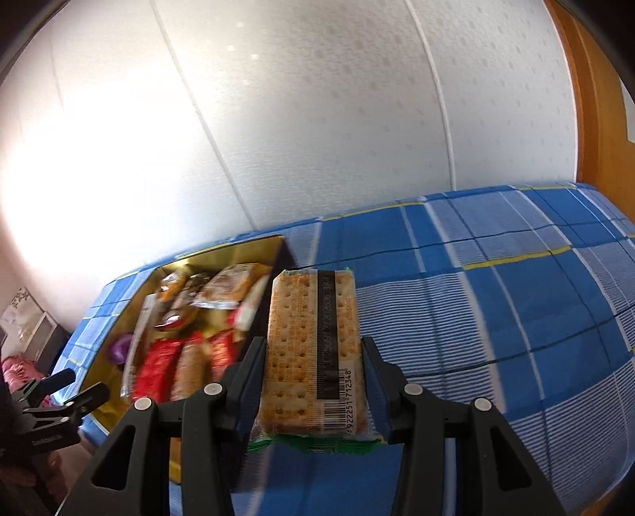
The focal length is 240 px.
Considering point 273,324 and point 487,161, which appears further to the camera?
point 487,161

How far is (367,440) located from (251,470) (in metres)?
0.110

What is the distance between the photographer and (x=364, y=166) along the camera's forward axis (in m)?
0.368

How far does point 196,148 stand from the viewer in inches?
15.15

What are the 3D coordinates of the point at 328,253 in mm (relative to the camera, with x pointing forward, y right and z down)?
(302, 21, -25)

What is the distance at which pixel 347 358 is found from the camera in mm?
100

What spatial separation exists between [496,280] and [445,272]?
0.052m

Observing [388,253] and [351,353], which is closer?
[351,353]

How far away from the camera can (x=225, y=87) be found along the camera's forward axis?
0.305 metres

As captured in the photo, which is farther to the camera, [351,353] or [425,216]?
[425,216]

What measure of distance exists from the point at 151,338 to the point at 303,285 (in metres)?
0.269

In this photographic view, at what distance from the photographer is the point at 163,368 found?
0.727 ft

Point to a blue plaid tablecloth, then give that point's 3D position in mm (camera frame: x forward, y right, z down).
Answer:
(496,301), at (162, 155, 23)

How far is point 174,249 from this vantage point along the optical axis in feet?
1.816

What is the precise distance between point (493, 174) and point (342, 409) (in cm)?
44.2

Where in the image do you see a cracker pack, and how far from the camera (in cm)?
(309, 349), 10.4 cm

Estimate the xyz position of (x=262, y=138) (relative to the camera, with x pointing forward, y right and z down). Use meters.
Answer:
(0.364, -0.083, -0.231)

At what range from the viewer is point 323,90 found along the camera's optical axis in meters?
0.297

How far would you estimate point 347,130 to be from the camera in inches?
13.14
